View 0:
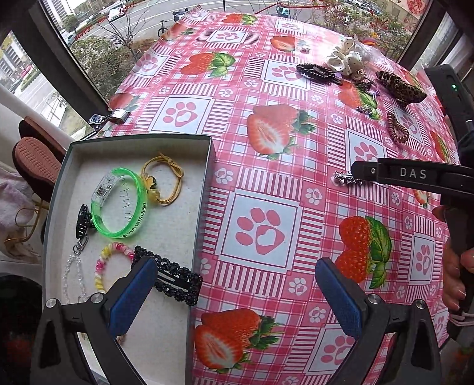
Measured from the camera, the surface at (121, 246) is 0.167 meters away.
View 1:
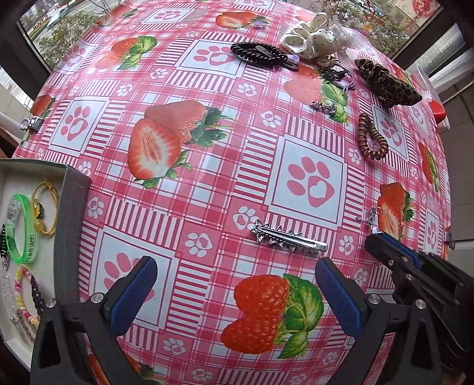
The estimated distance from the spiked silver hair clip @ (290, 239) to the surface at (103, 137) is 0.193 meters.
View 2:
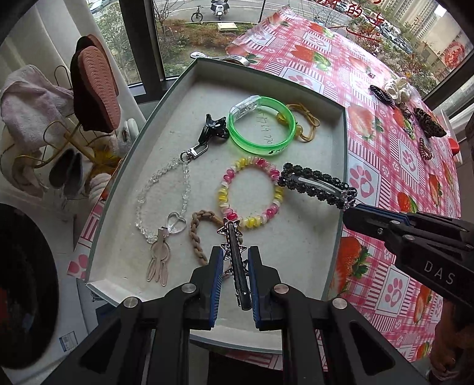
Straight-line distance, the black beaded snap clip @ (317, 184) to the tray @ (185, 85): 0.195 meters.
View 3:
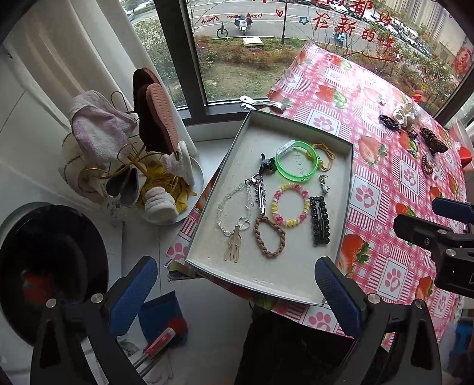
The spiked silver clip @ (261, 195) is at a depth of 0.300 meters.
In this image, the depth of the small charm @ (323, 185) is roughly 0.308 meters.
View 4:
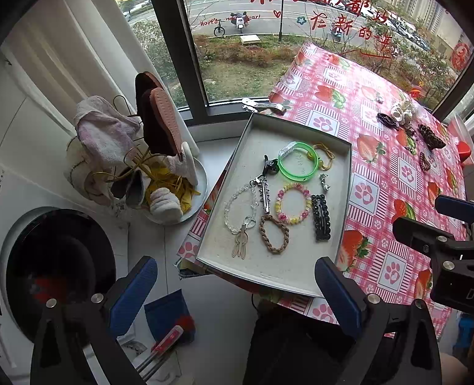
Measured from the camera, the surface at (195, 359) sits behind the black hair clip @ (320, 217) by 0.333 meters.
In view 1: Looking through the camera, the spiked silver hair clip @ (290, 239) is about 0.142 meters away.
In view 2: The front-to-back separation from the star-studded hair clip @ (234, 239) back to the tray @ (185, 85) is 0.083 meters.
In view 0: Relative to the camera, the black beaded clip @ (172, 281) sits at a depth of 0.134 meters.
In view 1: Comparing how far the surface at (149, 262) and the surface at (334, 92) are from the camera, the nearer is the surface at (149, 262).
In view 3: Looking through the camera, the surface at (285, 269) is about 0.265 meters away.
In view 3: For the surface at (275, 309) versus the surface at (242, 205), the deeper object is the surface at (242, 205).
